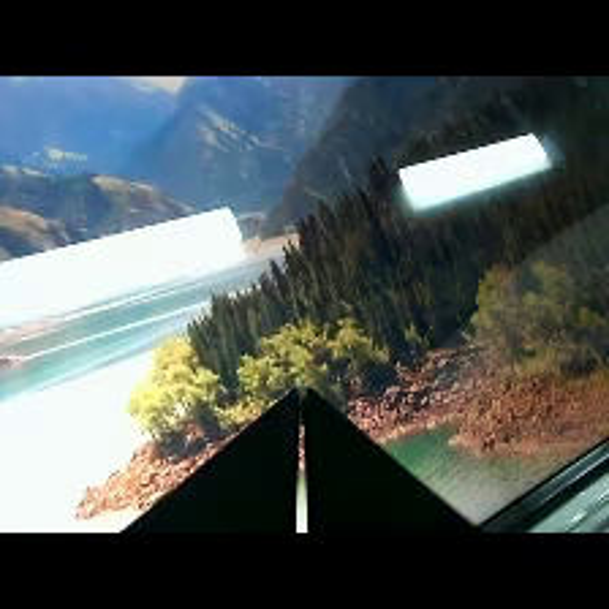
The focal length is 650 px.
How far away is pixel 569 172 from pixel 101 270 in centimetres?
58.6

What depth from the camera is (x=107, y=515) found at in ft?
1.537

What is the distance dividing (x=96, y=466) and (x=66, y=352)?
0.090 metres

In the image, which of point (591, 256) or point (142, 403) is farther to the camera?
point (591, 256)

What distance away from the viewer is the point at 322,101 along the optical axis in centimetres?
69.5

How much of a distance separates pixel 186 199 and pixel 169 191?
16 mm

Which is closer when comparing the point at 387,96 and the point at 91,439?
the point at 91,439

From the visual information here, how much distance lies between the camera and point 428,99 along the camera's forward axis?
0.759 meters

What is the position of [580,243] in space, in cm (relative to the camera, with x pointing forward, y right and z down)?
(76.8, 34.9, -8.5)

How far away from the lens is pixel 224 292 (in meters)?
0.572

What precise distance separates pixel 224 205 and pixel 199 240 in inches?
1.88

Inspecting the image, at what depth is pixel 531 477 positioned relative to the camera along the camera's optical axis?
628mm

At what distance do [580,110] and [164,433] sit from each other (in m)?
0.698

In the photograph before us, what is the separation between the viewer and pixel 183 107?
0.620m

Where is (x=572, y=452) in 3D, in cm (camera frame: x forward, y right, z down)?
(65.8, 29.0, 13.9)

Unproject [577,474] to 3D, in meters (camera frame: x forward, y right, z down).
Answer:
(0.644, 0.289, 0.157)

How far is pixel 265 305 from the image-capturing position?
58.4 cm

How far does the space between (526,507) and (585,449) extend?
0.361 ft

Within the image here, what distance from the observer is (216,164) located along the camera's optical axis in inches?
24.29

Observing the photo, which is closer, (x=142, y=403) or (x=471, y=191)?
(x=142, y=403)

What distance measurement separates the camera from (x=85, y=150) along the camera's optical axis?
562 mm
